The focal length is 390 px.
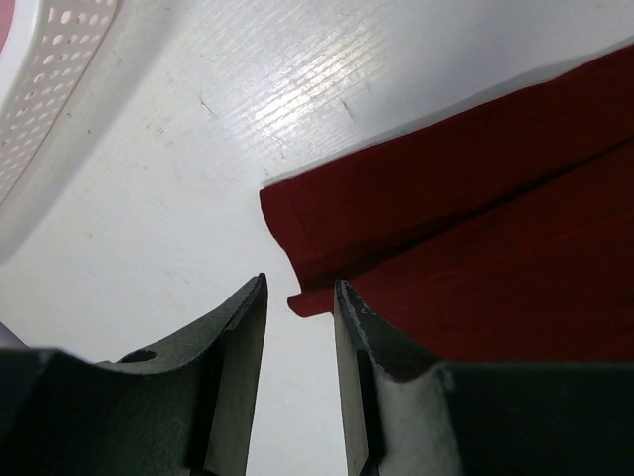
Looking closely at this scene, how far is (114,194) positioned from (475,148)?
0.240 metres

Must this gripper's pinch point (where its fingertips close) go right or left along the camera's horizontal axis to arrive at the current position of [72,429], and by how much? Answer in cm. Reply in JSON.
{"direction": "left", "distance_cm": 1.9}

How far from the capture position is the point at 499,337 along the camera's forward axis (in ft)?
0.867

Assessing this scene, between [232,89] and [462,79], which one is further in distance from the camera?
[232,89]

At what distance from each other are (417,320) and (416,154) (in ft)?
0.385

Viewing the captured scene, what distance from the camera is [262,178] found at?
0.248 m

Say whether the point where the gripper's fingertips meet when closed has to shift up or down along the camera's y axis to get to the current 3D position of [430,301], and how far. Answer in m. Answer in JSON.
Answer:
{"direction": "down", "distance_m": 0.024}

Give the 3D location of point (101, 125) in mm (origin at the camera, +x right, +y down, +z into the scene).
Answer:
(-140, -75, 251)

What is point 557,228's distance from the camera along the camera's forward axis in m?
0.224

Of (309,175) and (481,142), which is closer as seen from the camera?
(481,142)

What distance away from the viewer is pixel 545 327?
255 millimetres

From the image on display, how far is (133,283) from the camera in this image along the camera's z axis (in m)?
0.307

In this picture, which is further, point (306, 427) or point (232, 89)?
point (306, 427)

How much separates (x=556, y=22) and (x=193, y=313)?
0.973 ft

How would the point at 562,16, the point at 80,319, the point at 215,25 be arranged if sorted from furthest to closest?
the point at 80,319
the point at 215,25
the point at 562,16

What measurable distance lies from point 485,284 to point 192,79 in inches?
8.71

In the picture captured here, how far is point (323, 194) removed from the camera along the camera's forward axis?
239 millimetres

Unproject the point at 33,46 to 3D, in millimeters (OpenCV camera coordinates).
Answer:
(-110, -75, 149)

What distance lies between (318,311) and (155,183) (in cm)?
14.3

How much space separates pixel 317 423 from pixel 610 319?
23.9 centimetres

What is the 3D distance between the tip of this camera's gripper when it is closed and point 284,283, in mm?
133

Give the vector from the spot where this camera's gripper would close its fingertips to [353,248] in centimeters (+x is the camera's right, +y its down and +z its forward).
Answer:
(3.0, -1.3, 10.4)

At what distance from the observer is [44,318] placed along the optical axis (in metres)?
0.344

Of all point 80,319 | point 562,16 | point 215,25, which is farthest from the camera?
point 80,319

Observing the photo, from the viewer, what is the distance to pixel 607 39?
0.604ft

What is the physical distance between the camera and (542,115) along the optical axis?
19.9cm

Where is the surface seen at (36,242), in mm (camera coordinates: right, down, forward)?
(-223, 2, 306)
